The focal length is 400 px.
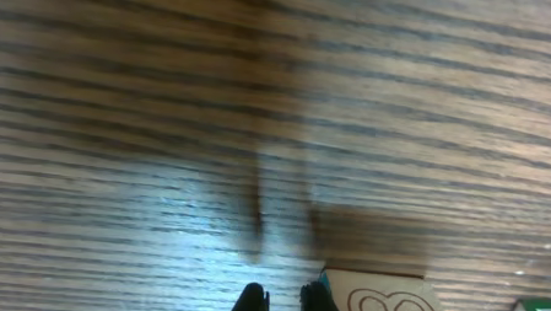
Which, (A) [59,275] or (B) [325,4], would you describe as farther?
(A) [59,275]

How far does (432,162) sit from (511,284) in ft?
0.177

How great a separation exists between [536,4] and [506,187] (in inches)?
1.69

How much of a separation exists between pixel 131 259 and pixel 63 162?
0.100 feet

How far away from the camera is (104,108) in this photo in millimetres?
80

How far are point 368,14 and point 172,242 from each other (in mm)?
68

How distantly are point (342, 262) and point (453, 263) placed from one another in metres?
0.031

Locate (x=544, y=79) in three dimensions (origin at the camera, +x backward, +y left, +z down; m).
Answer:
(-0.082, -0.056, -0.016)

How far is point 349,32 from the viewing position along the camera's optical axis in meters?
0.075

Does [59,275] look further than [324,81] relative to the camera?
Yes

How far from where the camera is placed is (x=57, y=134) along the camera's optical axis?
82 millimetres

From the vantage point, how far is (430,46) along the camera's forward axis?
0.077 meters

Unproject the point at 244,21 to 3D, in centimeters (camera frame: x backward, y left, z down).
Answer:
(-7.3, 0.6, -2.4)

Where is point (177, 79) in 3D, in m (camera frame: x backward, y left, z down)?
(-0.078, 0.019, -0.015)

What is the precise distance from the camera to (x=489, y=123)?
0.087 meters

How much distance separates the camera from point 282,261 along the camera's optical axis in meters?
0.104

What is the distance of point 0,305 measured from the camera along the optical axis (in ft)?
0.346

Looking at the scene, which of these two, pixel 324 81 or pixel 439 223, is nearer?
pixel 324 81

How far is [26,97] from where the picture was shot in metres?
0.078

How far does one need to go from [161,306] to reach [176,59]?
0.070 metres

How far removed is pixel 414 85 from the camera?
0.081 meters
